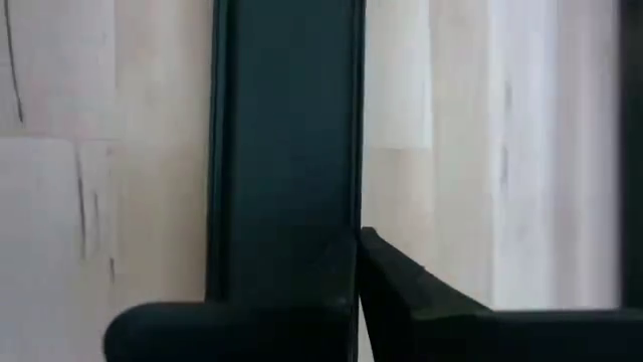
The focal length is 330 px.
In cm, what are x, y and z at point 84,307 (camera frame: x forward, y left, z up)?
(9.9, 7.3, -3.8)

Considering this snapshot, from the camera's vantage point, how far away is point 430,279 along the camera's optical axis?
0.070 meters

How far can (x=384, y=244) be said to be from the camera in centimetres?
9.0

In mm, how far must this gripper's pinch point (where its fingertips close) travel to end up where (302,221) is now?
23

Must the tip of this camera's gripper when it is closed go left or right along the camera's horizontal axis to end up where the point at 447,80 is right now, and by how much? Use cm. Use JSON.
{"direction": "right", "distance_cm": 5.4}

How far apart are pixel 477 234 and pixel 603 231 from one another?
134 millimetres

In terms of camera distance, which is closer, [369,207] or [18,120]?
[18,120]

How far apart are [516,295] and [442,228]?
75 mm

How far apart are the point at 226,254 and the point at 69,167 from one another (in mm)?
55

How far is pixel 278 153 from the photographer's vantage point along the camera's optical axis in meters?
0.122

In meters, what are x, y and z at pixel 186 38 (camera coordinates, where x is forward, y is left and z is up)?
(0.112, 0.048, 0.050)

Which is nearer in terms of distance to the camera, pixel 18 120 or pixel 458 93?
pixel 18 120

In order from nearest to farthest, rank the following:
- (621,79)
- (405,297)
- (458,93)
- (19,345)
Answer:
(405,297) < (19,345) < (458,93) < (621,79)

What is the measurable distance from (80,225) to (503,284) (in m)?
0.205

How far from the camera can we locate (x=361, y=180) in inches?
5.29

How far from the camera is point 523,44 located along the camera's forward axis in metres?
0.195

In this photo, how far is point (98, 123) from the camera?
3.97 inches

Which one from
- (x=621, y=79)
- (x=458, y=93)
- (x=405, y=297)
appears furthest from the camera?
(x=621, y=79)

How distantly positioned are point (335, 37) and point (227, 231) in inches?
3.43

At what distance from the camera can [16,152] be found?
9.2 centimetres

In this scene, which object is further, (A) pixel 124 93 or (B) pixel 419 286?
(A) pixel 124 93

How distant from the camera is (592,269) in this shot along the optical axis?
0.228 m

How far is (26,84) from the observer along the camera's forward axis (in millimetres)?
93

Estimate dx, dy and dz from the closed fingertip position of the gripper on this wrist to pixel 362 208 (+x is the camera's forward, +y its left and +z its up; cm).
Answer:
(3.5, -0.7, 0.7)

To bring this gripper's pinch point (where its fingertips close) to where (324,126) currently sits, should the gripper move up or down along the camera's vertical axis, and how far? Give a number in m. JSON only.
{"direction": "up", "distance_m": 0.041}

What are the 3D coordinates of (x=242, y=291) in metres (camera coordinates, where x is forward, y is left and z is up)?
(0.116, 0.029, -0.039)
